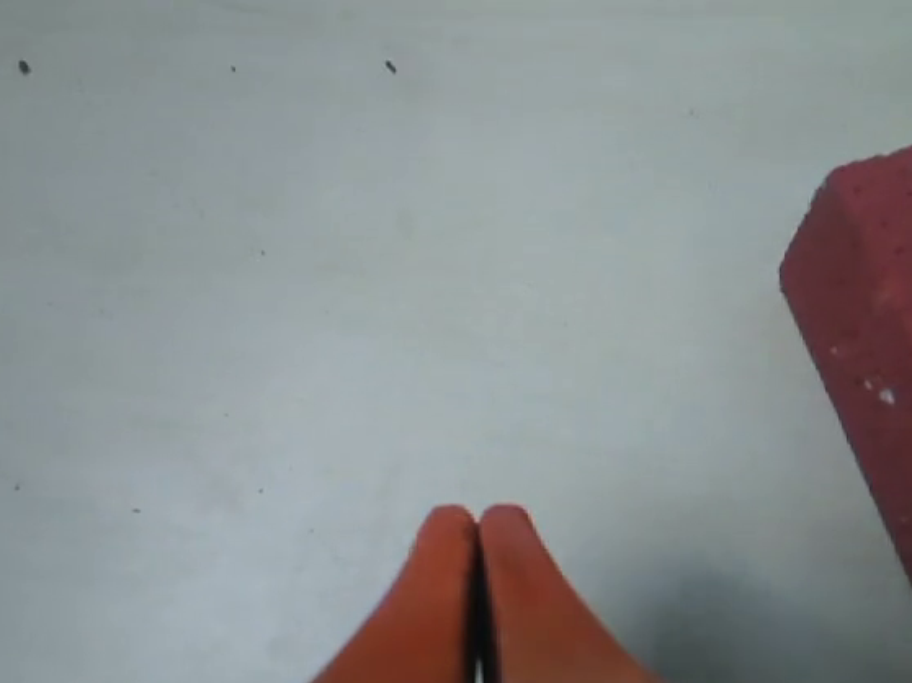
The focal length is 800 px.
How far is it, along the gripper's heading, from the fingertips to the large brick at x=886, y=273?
About 0.034 m along the axis.
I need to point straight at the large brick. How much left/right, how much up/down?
Correction is 0.070 m to the right and 0.036 m up.
